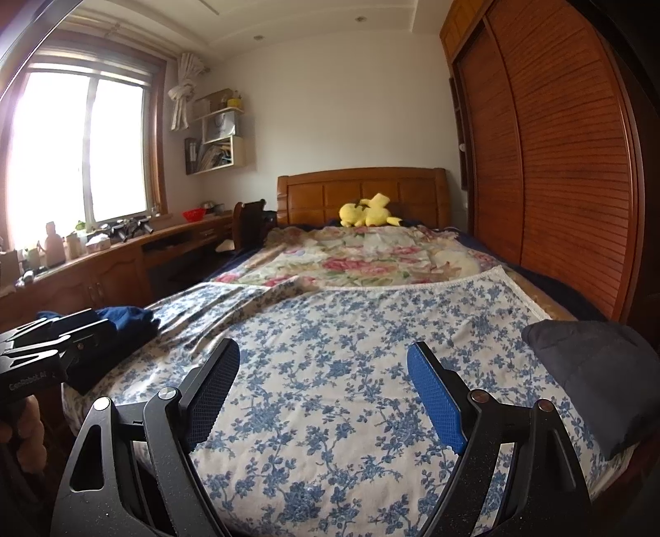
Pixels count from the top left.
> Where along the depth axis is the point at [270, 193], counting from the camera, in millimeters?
2256 mm
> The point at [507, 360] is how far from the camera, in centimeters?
40.9 cm
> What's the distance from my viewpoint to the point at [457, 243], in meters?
1.305 m
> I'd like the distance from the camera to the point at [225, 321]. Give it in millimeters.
701 mm
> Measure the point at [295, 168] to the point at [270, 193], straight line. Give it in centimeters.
33.0 cm
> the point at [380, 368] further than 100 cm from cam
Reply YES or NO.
NO
